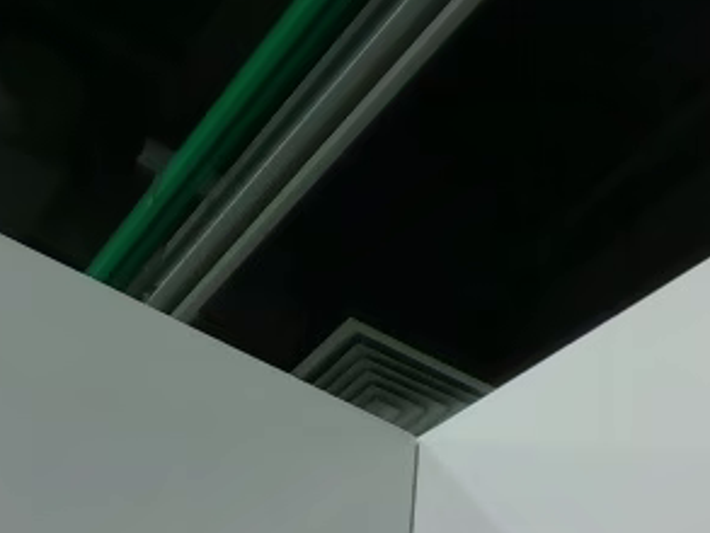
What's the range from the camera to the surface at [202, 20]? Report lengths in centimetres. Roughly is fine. 271 centimetres
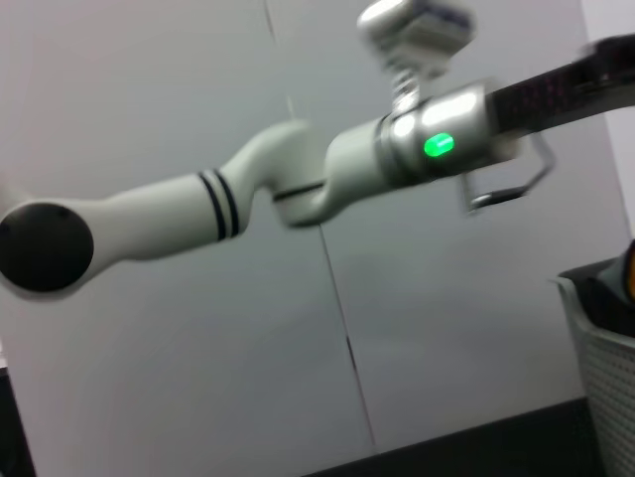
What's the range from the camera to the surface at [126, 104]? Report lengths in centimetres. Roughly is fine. 72 centimetres
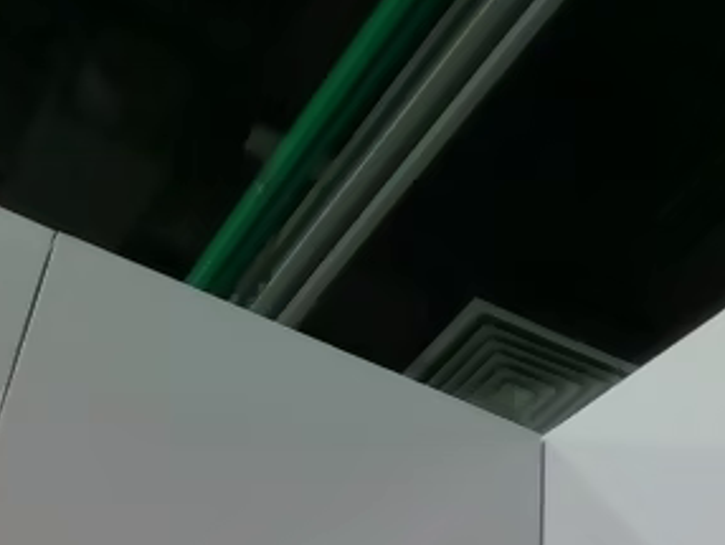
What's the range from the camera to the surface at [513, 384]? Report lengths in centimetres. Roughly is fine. 322 centimetres
